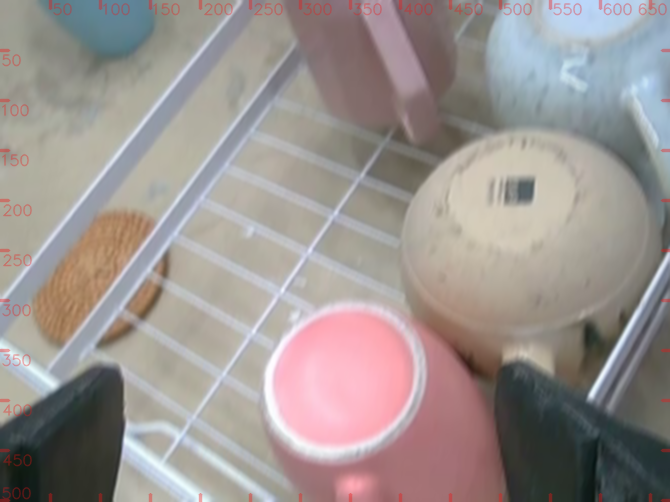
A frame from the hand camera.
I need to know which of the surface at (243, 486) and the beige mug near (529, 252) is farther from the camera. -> The surface at (243, 486)
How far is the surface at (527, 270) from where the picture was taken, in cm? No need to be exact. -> About 28 centimetres
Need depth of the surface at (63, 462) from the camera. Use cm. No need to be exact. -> About 11 centimetres
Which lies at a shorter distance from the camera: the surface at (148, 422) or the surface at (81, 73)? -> The surface at (148, 422)
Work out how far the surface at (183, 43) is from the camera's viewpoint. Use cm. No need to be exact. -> About 62 centimetres
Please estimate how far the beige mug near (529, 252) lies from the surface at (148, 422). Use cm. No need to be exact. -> About 26 centimetres
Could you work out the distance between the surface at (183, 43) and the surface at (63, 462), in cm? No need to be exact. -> About 54 centimetres
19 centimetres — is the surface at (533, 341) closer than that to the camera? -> No
